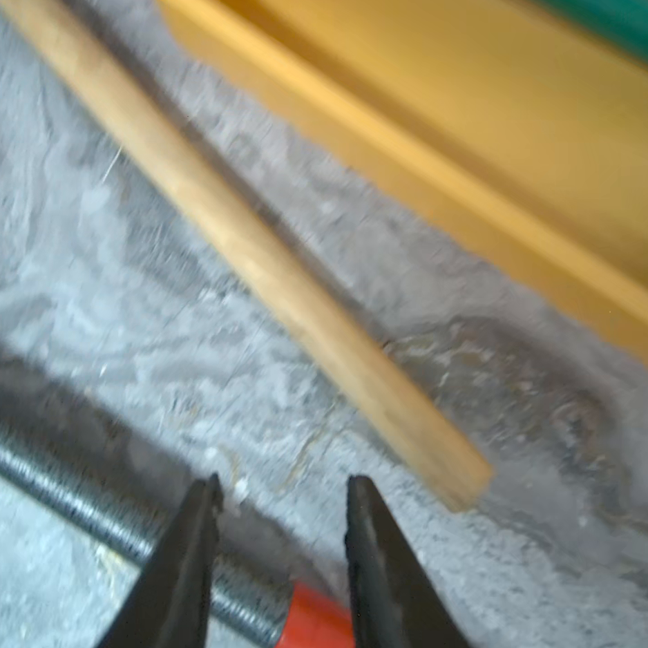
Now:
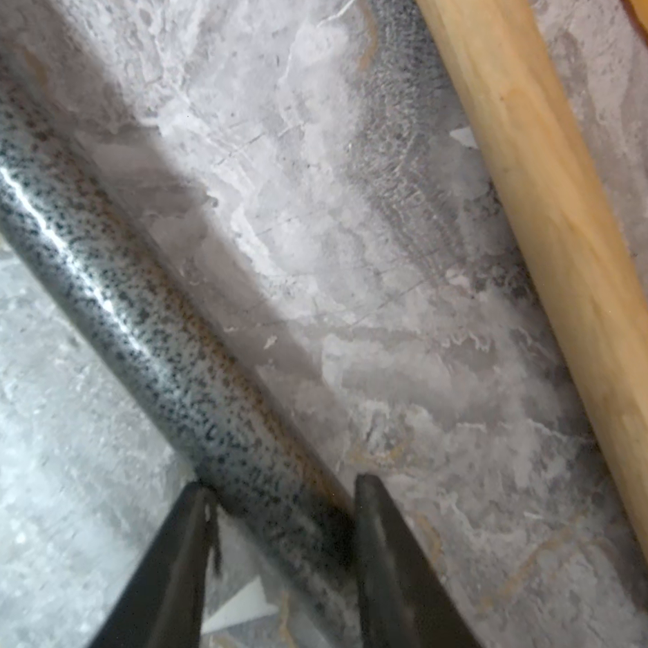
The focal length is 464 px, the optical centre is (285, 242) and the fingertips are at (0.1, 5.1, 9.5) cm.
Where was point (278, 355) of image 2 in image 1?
[109, 375]
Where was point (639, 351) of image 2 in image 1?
[294, 296]
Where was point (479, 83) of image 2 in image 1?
[164, 190]
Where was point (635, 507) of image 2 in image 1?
[343, 392]
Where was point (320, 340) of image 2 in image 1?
[132, 358]
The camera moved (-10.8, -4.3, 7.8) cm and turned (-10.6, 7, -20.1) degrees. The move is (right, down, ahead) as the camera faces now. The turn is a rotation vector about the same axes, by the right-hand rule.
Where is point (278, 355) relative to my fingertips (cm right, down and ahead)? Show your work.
Match in image 1: (109, 375)
Lens distortion: small
Without the rotation = (109, 375) rotated by (10.6, -7, 20.1) degrees = (25, 212)
Parallax in x = 25 - 278 = -253 px
Pixels from centre = 25 - 285 = -260 px
Depth = (focal length · move right - pixels from centre · move ahead) / parallax = (464 · (-10.8) - (-260) · 7.8) / (-253) = (-5011.2 - (-2028)) / (-253) = -2983.2 / (-253) = 11.8 cm
Right of the camera ≈ -0.2 cm
Down from the camera ≈ 2.7 cm
Offset = (right, down, depth) - fingertips = (-0.2, 2.7, 11.8) - (0.1, 5.1, 9.5) = (-0.3, -2.4, 2.3) cm
Would closing now pinch that exact spot? no
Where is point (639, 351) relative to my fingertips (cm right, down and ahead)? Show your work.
Match in image 1: (294, 296)
Lens distortion: small
Without the rotation = (294, 296) rotated by (10.6, -7, 20.1) degrees = (234, 201)
Parallax in x = 234 - 639 = -405 px
Pixels from centre = 234 - 285 = -51 px
Depth = (focal length · move right - pixels from centre · move ahead) / parallax = (464 · (-10.8) - (-51) · 7.8) / (-405) = (-5011.2 - (-397.8)) / (-405) = -4613.4 / (-405) = 11.4 cm
Right of the camera ≈ 8.8 cm
Down from the camera ≈ 2.5 cm
Offset = (right, down, depth) - fingertips = (8.8, 2.5, 11.4) - (0.1, 5.1, 9.5) = (8.7, -2.6, 1.9) cm
Would closing now pinch that exact spot? no
